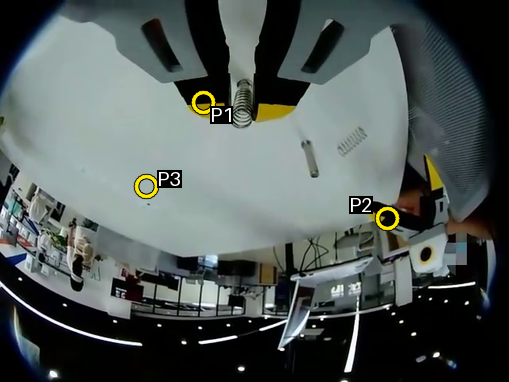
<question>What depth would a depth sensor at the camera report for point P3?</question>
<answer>approximately 13.3 inches</answer>
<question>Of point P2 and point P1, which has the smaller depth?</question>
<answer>point P1</answer>
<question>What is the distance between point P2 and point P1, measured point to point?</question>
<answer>approximately 10.5 inches</answer>
